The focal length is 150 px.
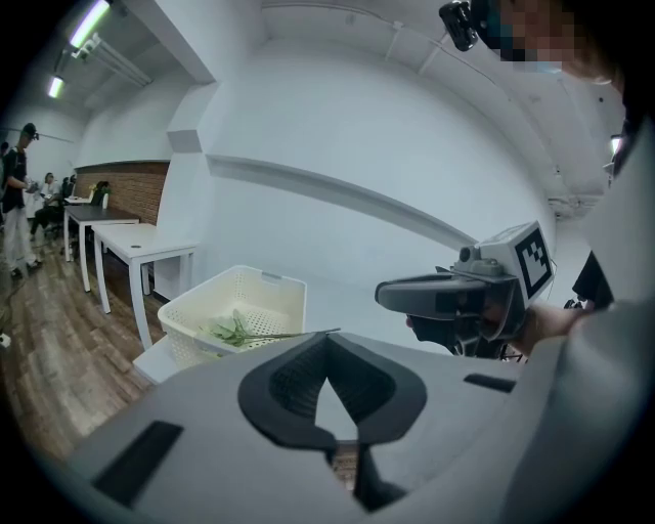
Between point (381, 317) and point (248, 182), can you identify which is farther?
point (248, 182)

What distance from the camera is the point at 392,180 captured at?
1.075m

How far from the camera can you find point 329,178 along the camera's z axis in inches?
42.35

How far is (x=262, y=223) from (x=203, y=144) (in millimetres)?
841

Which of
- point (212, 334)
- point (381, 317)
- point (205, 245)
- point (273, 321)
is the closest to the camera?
point (212, 334)

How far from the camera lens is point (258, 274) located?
0.504 m

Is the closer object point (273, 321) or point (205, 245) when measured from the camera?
point (273, 321)

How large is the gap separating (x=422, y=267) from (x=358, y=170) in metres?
1.050

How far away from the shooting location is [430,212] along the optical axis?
3.718ft

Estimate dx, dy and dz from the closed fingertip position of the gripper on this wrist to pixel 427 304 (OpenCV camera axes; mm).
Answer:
(83, -12, 14)

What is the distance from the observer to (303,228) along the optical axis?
4.003ft

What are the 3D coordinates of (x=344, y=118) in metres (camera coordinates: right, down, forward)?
(0.131, -1.117, 0.963)

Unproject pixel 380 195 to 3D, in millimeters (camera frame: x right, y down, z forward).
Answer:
(409, -497, 1122)

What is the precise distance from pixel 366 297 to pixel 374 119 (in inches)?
55.77

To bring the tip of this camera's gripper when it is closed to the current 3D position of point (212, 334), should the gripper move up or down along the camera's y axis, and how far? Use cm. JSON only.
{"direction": "down", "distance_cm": 10.1}

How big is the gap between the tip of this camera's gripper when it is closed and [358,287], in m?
1.130

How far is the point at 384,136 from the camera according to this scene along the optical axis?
1011mm

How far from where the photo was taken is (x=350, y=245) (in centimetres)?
126.6

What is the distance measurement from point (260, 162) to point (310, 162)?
393 millimetres

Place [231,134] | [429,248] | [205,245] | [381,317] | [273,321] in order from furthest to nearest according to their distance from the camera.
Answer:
[429,248] → [205,245] → [231,134] → [381,317] → [273,321]

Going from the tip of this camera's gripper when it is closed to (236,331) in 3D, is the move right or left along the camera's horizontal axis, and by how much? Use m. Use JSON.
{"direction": "left", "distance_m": 0.194}

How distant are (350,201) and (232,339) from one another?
47.57 inches

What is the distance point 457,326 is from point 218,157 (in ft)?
5.295

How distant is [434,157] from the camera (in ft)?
3.476

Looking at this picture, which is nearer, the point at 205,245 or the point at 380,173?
the point at 380,173

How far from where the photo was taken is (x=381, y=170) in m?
1.057

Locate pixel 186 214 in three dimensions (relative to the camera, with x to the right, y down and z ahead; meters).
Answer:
(-1.143, -0.366, 0.970)
